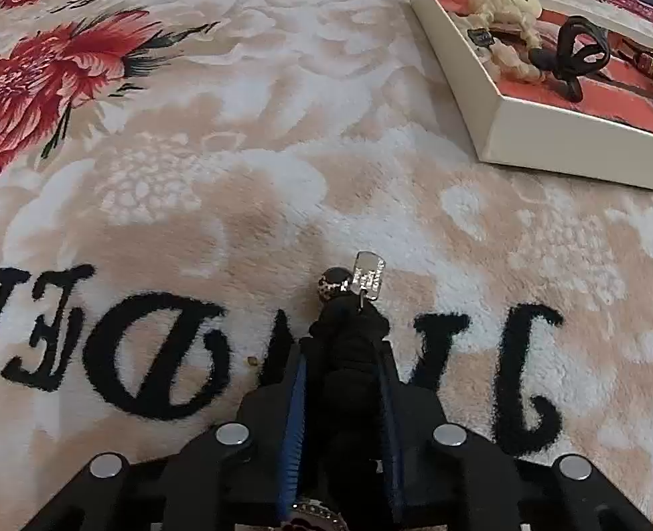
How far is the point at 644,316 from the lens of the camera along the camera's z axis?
0.13m

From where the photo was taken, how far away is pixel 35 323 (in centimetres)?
12.6

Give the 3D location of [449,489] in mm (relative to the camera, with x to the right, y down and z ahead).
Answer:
(21, 39, 63)

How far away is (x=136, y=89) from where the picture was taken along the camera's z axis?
0.697 feet

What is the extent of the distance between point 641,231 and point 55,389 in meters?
0.26

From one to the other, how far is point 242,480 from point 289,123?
165 millimetres

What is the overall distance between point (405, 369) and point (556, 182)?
0.13 meters

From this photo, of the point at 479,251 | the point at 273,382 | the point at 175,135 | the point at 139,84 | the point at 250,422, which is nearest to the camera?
the point at 250,422

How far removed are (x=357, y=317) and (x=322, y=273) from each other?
0.03m

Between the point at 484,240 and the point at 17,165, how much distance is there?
239 mm

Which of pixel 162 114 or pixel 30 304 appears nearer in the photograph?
pixel 30 304

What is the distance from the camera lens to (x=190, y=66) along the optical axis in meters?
0.23

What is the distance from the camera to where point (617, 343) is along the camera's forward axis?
0.13 m

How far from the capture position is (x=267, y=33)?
0.26 meters

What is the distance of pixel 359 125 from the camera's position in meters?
0.19

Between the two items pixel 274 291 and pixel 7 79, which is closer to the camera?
pixel 274 291

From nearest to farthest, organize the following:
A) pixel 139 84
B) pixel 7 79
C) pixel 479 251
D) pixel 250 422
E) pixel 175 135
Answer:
pixel 250 422, pixel 479 251, pixel 175 135, pixel 139 84, pixel 7 79

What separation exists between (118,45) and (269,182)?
209 millimetres

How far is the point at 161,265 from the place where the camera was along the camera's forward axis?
0.464 feet

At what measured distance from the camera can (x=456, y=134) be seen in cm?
18.8

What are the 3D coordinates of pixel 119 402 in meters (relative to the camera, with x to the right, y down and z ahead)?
(-0.063, 0.041, 0.109)

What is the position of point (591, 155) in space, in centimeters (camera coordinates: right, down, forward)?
(12.3, -5.0, 15.9)

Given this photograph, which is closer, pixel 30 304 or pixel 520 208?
pixel 30 304
